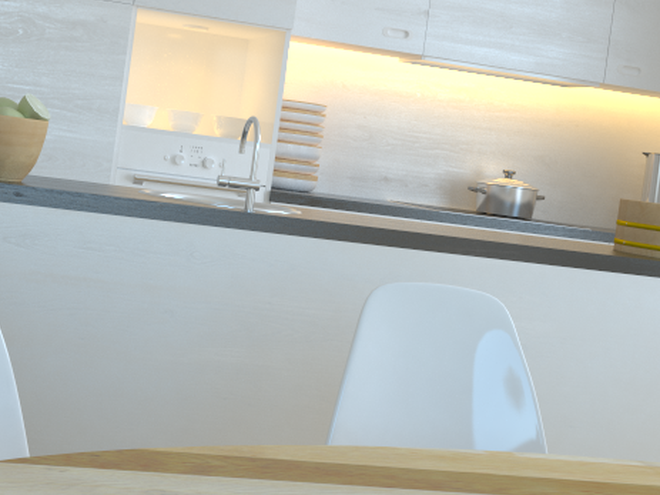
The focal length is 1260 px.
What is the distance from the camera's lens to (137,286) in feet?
8.91

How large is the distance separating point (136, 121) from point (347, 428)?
2.88 meters

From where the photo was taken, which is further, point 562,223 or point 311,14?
point 562,223

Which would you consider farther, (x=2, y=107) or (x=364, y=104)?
(x=364, y=104)

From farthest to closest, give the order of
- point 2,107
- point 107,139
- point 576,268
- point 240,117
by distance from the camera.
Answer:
point 240,117, point 107,139, point 576,268, point 2,107

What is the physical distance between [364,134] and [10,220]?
290cm

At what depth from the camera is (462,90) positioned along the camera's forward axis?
5.48 metres

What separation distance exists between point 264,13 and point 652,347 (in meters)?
2.08

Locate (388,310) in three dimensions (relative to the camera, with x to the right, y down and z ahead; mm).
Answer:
(97, 104, 2143)

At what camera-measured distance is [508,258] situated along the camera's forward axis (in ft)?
9.78

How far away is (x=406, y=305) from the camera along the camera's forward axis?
7.08 feet

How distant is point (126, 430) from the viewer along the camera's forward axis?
9.00 feet

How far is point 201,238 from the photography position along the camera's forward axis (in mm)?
2748

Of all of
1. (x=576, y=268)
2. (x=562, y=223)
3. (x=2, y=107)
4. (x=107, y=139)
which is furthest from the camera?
(x=562, y=223)

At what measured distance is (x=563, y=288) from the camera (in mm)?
3032

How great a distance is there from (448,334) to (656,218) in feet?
4.27

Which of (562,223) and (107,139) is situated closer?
(107,139)

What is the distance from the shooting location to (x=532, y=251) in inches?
118

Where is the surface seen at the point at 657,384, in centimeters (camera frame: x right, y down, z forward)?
(78, 33, 313)

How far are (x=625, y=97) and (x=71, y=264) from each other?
3654 millimetres

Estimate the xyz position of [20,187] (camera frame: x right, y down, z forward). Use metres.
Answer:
(-0.65, -0.13, 2.61)

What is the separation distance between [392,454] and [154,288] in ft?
3.94

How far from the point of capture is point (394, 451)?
165 cm
